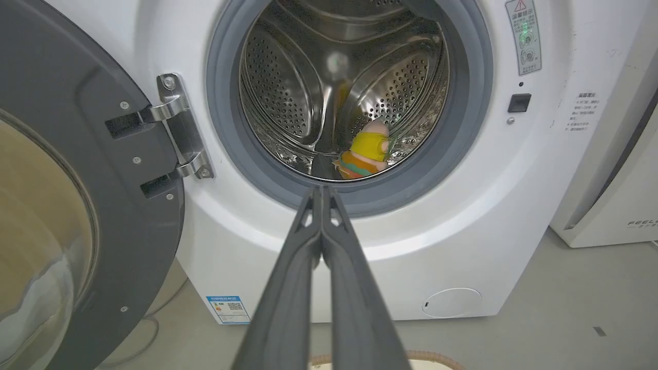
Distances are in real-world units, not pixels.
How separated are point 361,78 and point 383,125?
0.571 feet

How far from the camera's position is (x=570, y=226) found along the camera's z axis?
0.67 metres

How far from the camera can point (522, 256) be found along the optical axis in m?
0.42

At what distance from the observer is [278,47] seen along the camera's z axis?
2.031 feet

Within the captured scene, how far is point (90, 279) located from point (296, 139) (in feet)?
1.80

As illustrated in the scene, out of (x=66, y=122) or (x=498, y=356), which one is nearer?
(x=66, y=122)

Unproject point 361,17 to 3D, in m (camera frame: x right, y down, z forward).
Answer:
(0.085, -0.383, 0.589)

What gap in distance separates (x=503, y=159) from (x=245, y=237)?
0.40 metres

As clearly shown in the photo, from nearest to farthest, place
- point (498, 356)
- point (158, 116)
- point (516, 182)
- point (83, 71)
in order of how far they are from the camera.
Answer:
1. point (83, 71)
2. point (158, 116)
3. point (516, 182)
4. point (498, 356)

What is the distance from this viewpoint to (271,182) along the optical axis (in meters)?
0.37

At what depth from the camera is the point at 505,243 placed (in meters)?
0.40

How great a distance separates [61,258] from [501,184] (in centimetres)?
48.1

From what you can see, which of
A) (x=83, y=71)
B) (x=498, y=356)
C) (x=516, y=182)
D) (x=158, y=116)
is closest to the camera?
(x=83, y=71)

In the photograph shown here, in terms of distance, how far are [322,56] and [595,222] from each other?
805 mm

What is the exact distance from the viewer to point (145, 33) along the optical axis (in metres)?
0.26

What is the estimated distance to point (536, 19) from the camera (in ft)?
0.82

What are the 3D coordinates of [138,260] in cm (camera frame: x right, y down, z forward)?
(-22.7, 9.9, 30.2)

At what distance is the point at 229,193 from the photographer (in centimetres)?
38.2

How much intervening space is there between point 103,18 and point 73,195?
0.18 meters

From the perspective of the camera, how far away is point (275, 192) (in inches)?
14.83

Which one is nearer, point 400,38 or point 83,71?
point 83,71

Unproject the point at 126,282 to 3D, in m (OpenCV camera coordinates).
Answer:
(-0.241, 0.125, 0.299)

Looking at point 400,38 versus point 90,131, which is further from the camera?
point 400,38
